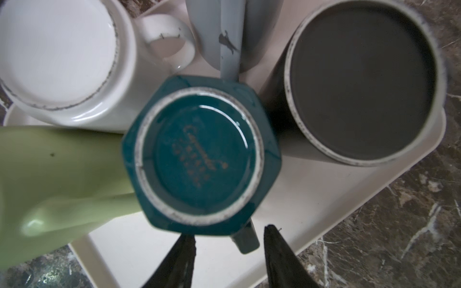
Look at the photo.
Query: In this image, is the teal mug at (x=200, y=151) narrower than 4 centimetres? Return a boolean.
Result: False
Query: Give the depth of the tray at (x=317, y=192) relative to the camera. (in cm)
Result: 17.2
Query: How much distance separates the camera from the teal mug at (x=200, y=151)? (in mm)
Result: 61
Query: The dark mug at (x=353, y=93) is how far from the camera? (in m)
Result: 0.078
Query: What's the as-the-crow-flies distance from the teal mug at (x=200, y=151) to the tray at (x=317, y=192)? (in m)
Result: 0.159
